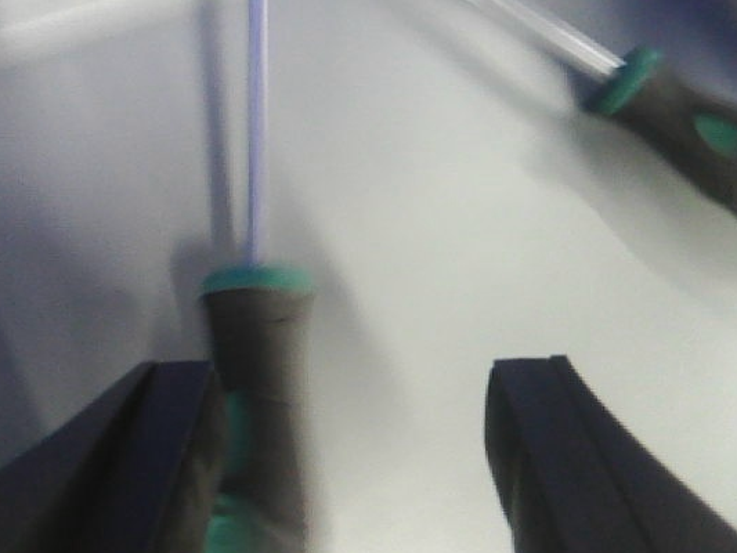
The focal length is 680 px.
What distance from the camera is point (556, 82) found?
264 mm

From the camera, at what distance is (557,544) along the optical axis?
0.235 feet

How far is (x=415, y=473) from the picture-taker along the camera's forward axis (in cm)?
20.5

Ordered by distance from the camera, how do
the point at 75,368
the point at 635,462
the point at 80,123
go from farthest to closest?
the point at 80,123 → the point at 75,368 → the point at 635,462

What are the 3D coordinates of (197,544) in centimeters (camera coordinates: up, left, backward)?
(-3.6, 2.3, -9.4)

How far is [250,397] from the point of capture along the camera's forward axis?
0.180 metres

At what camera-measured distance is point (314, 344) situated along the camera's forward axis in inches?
8.19

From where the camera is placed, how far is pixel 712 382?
0.241m

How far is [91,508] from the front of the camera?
0.254 ft

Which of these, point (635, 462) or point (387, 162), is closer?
point (635, 462)

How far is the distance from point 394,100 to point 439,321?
8.2cm

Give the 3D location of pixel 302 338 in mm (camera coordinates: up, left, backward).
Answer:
(-19, 20, -207)

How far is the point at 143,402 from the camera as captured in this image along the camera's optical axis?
96 mm

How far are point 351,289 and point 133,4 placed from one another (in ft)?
0.385

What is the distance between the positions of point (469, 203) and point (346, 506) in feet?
0.350

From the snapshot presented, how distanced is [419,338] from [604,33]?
0.156 m

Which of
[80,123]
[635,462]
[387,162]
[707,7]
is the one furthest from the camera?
[707,7]

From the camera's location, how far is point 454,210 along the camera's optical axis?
0.235m

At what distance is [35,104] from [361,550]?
0.540ft

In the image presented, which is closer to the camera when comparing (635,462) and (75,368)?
(635,462)

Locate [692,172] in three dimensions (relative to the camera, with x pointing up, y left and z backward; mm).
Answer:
(38, -117, -250)

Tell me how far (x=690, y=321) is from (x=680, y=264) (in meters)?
0.021

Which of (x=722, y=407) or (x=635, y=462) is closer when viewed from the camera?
(x=635, y=462)
